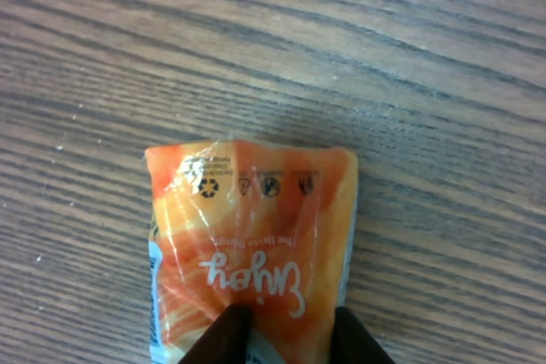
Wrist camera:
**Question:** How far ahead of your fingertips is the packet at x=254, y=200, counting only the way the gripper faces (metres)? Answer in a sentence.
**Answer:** Looking down the gripper's axis, the fingertips are behind the packet at x=254, y=200 by 0.005 metres.

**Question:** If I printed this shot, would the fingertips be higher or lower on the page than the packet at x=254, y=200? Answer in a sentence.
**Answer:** In the shot, the fingertips appear lower than the packet at x=254, y=200.

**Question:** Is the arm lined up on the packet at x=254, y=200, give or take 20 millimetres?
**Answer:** No

